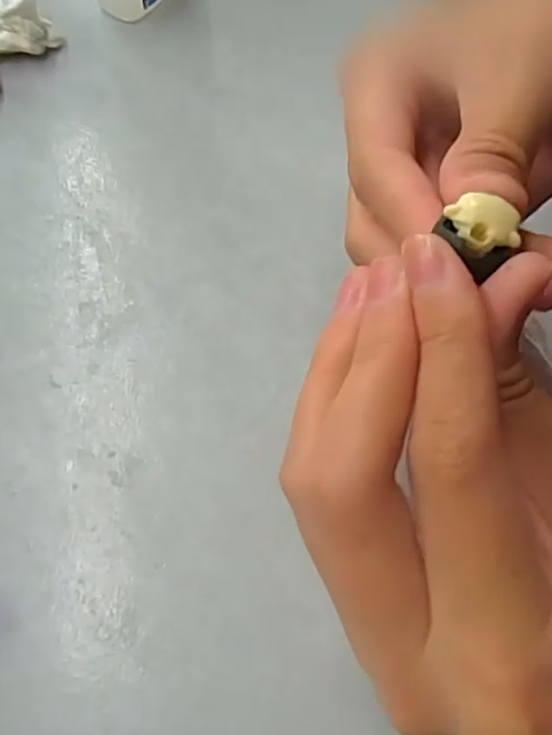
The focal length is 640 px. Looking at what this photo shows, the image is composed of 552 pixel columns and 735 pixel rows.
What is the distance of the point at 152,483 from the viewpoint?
7.52 inches

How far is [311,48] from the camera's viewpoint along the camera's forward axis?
24.4cm

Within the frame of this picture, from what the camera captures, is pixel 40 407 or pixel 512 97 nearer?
pixel 512 97

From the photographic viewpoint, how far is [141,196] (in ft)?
0.708

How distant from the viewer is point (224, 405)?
0.199 m

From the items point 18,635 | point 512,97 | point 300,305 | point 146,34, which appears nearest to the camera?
point 512,97

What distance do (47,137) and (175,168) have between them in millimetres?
48

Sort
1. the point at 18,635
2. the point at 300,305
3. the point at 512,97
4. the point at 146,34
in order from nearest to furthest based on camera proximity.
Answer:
the point at 512,97, the point at 18,635, the point at 300,305, the point at 146,34

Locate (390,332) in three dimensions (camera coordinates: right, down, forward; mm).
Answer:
(22, -7, 123)

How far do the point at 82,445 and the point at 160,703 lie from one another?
75 millimetres

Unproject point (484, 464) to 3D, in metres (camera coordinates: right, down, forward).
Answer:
(0.035, 0.016, 0.111)

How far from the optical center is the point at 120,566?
0.602 feet

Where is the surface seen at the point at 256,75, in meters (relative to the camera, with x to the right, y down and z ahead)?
(-0.007, -0.108, 0.231)

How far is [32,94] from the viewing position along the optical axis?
226 millimetres

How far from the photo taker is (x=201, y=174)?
0.715 feet

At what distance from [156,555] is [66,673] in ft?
0.129

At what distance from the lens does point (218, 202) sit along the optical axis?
21.5cm

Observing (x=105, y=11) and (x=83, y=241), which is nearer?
(x=83, y=241)

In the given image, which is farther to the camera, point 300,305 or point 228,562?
point 300,305

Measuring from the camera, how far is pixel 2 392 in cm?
19.5

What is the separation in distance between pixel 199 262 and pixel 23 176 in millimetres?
71

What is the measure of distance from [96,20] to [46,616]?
0.209m

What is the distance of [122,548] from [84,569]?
1.2 centimetres
